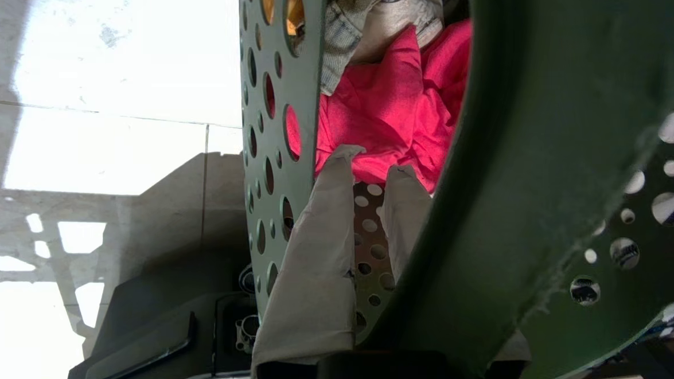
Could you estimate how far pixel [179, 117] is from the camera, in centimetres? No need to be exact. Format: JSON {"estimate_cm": 41}
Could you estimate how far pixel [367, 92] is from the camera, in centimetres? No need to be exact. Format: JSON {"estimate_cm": 31}
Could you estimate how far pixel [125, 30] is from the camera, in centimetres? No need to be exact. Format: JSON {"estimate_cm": 35}
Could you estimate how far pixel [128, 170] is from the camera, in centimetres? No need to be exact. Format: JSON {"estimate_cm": 44}
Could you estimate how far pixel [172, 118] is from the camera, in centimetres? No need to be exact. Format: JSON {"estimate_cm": 41}
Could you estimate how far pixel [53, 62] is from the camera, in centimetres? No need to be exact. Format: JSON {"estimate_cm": 35}
